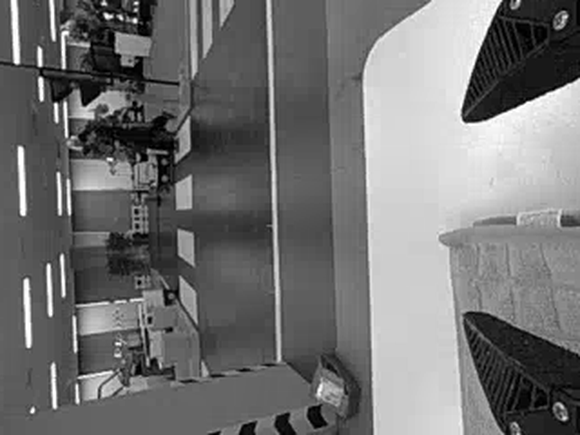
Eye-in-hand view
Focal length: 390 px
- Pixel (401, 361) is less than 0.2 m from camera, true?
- No
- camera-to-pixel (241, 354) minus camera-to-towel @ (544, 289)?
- 3.79 m
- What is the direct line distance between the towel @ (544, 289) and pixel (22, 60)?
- 9.39 m
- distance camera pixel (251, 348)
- 3.71 m
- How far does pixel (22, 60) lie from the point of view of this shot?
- 7.53 m
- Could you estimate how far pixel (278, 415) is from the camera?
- 2.08 m
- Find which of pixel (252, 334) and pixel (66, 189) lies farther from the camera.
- Pixel (66, 189)
